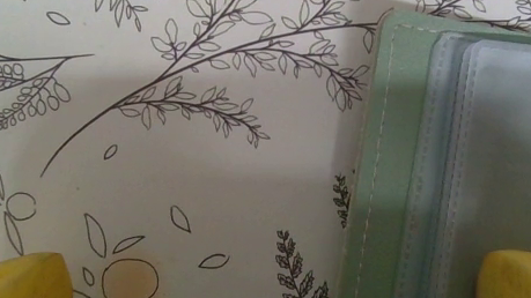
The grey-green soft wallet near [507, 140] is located 5 cm from the end effector's fingertips.
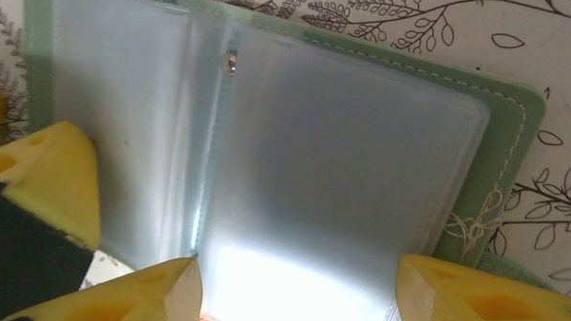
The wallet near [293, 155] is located 3 cm from the end effector's fingertips.
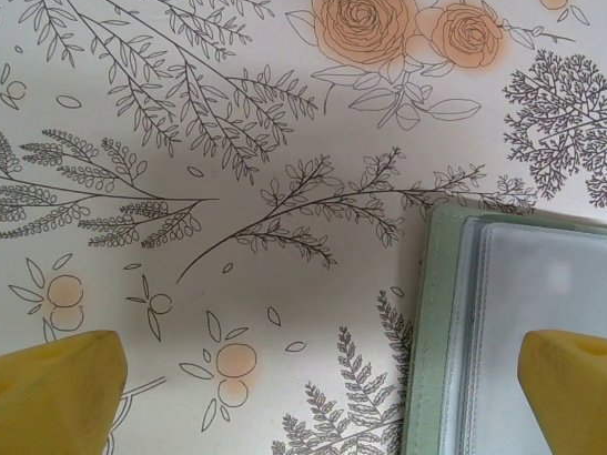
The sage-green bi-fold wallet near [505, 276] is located 8 cm from the end effector's fingertips.
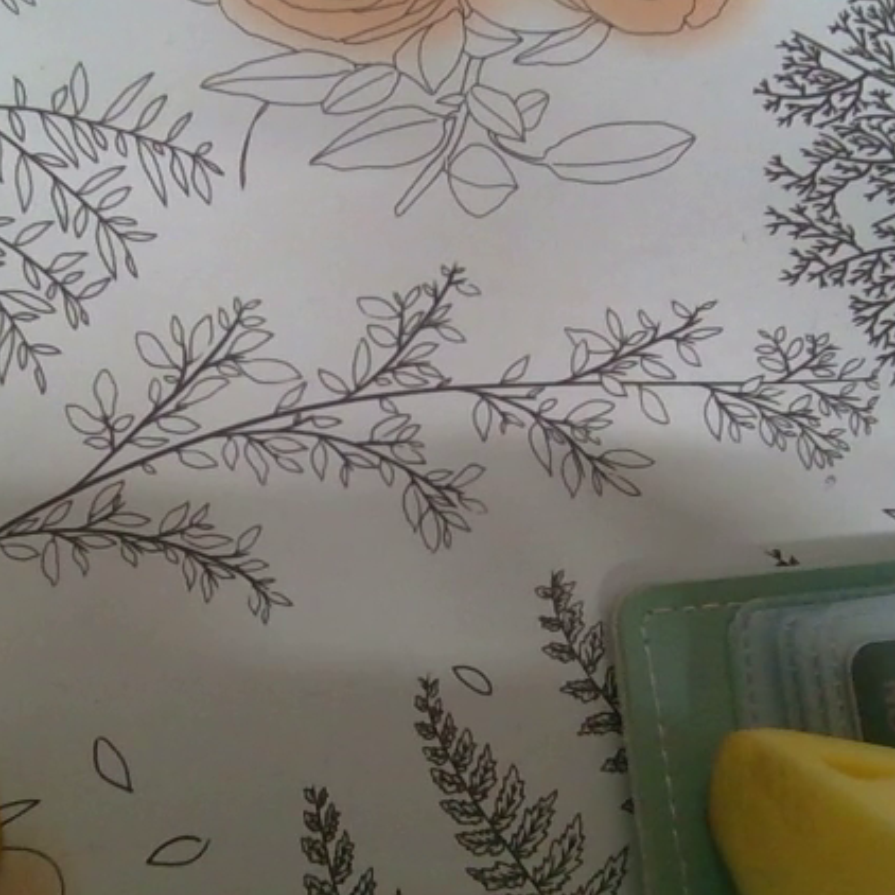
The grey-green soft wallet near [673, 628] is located 4 cm from the end effector's fingertips.
